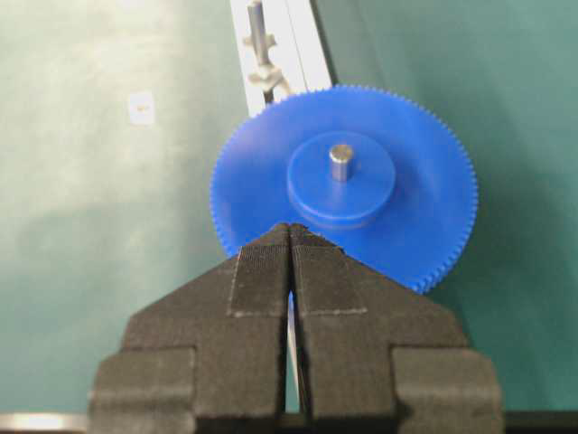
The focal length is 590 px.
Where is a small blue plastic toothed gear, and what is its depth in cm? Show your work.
Location: (402, 216)
Endpoints: (220, 156), (476, 206)
Size in pixels = √((476 − 220)² + (206 − 156)²) = 261 px
Real size ≈ 14.3 cm
Distance from the camera = focal length × real size / size in pixels = 590 × 14.3 / 261 = 32.3 cm
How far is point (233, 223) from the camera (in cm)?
31.6
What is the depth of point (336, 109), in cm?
34.8
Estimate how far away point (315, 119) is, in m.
0.345
